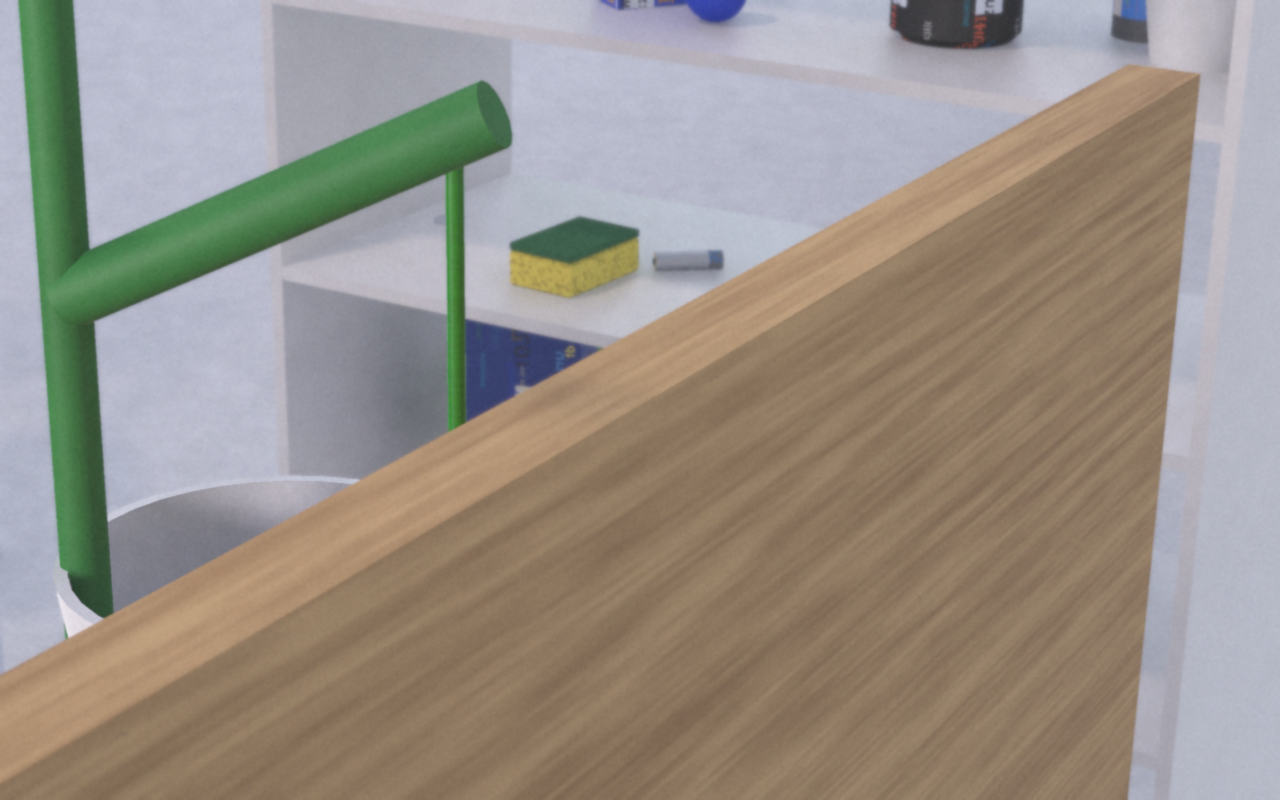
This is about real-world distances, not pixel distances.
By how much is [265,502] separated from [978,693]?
0.582 ft

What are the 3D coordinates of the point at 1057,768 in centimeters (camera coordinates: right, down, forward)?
(11.3, 10.0, 66.0)

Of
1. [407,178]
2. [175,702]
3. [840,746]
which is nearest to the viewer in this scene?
[175,702]

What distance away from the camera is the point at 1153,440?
67.8cm

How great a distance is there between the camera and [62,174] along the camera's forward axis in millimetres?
481

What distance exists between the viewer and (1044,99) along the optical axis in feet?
4.72

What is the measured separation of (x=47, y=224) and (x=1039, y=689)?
0.29 metres

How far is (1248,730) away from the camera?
1.69 meters

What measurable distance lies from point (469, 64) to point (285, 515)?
1.41m

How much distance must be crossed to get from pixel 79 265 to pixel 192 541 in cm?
9.1

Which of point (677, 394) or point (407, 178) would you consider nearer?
point (677, 394)

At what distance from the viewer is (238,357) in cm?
339.9

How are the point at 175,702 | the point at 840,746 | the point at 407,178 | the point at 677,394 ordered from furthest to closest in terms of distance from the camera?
the point at 840,746 → the point at 407,178 → the point at 677,394 → the point at 175,702

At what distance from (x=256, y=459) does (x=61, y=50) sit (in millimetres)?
2608

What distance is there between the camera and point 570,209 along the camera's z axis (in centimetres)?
192.3

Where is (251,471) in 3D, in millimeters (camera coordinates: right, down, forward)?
(-480, 88, 3014)

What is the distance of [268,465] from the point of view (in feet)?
9.95

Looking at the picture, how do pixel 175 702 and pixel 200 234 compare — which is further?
pixel 200 234

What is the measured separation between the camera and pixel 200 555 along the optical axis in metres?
0.56

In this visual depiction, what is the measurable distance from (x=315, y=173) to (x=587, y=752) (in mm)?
127

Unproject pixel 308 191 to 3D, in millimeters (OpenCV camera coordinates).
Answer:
(-64, -40, 469)

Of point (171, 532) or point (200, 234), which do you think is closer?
point (200, 234)

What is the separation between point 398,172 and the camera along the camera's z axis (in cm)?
46.4
